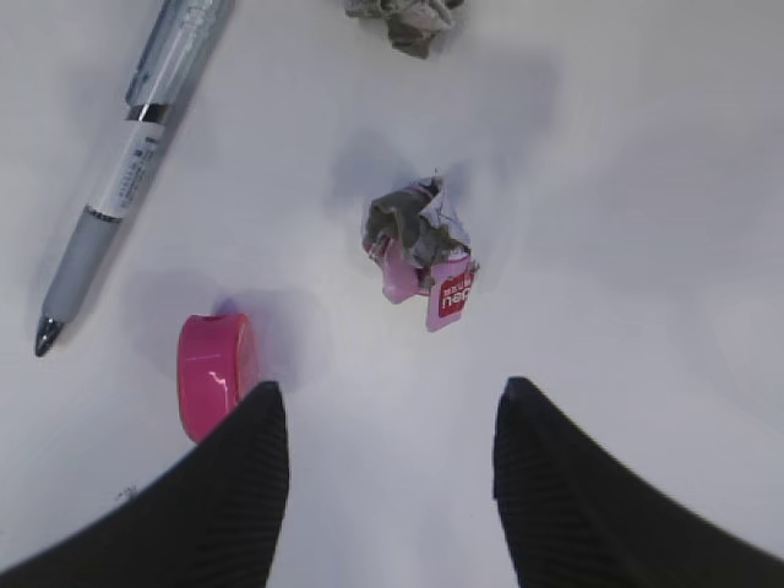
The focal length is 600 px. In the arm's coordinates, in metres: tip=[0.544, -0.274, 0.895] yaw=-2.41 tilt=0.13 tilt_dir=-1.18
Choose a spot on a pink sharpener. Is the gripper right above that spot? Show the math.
Pink sharpener: at (216, 354)
Spot straight below the gripper: (372, 266)
Gap right in the image ~ -0.049 m
Gap up in the image ~ -0.020 m
Image right, in the arm's axes = (cos(yaw), sin(yaw)) = (cos(-2.41), sin(-2.41)) = (-0.744, -0.668)
Image up, in the arm's axes = (-sin(yaw), cos(yaw)) = (0.668, -0.744)
Move = gap right * image right + gap up * image up = -0.049 * (-0.744, -0.668) + (-0.020) * (0.668, -0.744) = (0.023, 0.048) m
Goal = tip + move = (0.544, -0.274) + (0.023, 0.048) = (0.567, -0.226) m
Length of the move = sqrt(0.023**2 + 0.048**2) = 0.053 m
Lined up (within 0.02 m)? 0.053 >= 0.02, so no
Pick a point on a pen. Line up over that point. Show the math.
Pen: at (189, 25)
Spot straight below the gripper: (372, 266)
Gap right in the image ~ -0.056 m
Gap up in the image ~ 0.077 m
Image right, in the arm's axes = (cos(yaw), sin(yaw)) = (cos(-2.41), sin(-2.41)) = (-0.744, -0.668)
Image up, in the arm's axes = (-sin(yaw), cos(yaw)) = (0.668, -0.744)
Move = gap right * image right + gap up * image up = -0.056 * (-0.744, -0.668) + 0.077 * (0.668, -0.744) = (0.093, -0.020) m
Goal = tip + move = (0.544, -0.274) + (0.093, -0.020) = (0.637, -0.294) m
Length of the move = sqrt(0.093**2 + (-0.020)**2) = 0.095 m
Lined up before the move (within 0.02 m)? 0.095 >= 0.02, so no
